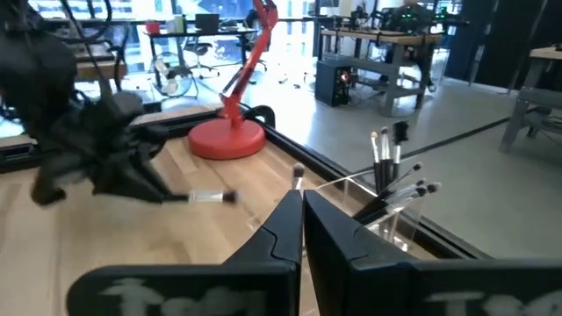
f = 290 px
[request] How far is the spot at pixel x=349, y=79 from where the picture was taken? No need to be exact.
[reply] Its depth is about 136 in.
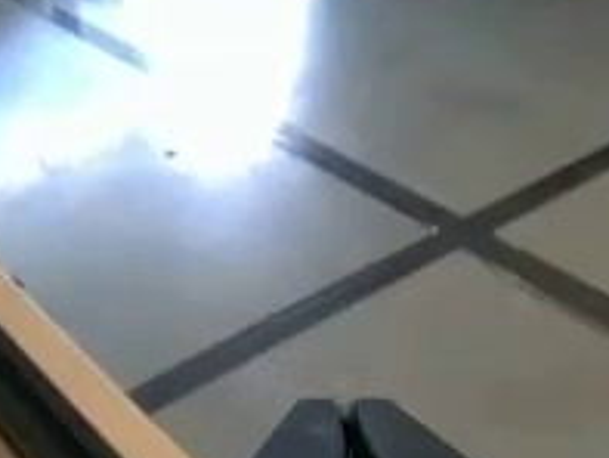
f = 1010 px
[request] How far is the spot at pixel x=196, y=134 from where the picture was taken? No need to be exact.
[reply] Its depth is about 92 in.
